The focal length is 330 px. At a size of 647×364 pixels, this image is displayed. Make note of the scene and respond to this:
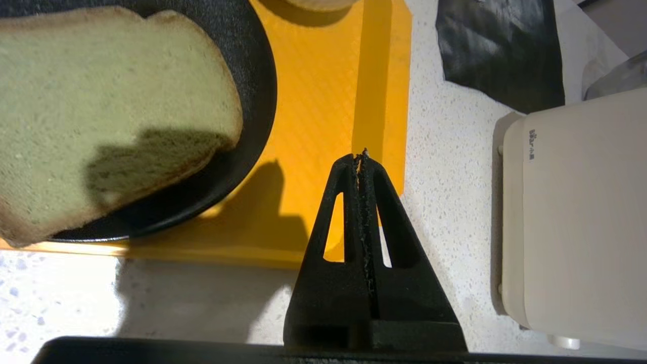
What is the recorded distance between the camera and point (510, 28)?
0.443 meters

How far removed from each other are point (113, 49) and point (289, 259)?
0.538 feet

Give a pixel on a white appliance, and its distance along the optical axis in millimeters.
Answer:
[575, 217], 294 millimeters

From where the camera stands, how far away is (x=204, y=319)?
20.9 cm

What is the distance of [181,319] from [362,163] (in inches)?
6.42

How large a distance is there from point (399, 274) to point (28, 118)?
7.05 inches

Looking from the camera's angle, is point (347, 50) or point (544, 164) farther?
point (544, 164)

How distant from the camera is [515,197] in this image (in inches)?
13.63

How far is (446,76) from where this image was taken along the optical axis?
0.358 meters

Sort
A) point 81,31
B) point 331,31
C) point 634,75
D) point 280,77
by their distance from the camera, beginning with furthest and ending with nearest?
point 634,75 > point 331,31 > point 280,77 > point 81,31

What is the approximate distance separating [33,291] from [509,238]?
1.286 feet

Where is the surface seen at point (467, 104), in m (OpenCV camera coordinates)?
(0.168, -0.092, 0.375)

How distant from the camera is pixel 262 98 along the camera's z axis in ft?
0.721

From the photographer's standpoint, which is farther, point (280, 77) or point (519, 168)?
point (519, 168)

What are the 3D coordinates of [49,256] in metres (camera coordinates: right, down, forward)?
(-0.146, 0.039, 0.174)

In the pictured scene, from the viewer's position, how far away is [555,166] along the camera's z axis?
1.039 feet

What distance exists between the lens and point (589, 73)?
562 millimetres

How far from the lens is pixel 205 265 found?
21.2 centimetres
